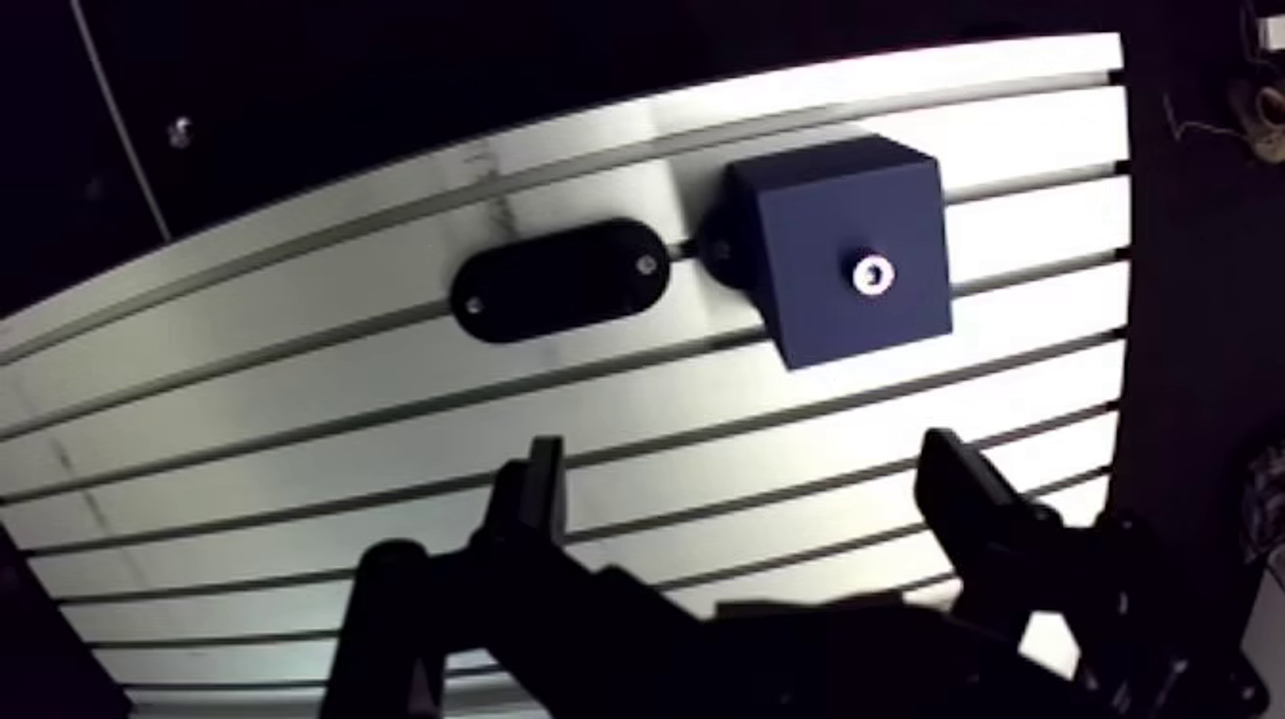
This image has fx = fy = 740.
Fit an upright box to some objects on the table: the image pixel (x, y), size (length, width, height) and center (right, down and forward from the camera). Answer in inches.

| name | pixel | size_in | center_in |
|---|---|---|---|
| dark blue box | [844, 243] | [3.2, 3.0, 3.1] | [3.1, -2.0, 11.8] |

